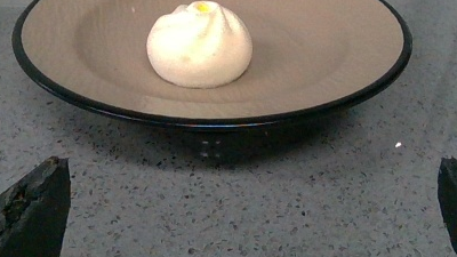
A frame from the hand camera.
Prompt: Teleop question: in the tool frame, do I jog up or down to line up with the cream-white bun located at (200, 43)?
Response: Down.

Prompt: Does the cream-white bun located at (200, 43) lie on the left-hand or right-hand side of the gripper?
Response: Left.

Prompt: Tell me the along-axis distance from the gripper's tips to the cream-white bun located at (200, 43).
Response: 5.2 inches.

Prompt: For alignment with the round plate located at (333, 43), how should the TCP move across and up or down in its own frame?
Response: Right 2.7 inches; down 2.1 inches.

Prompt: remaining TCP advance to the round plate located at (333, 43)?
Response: 6.7 inches.

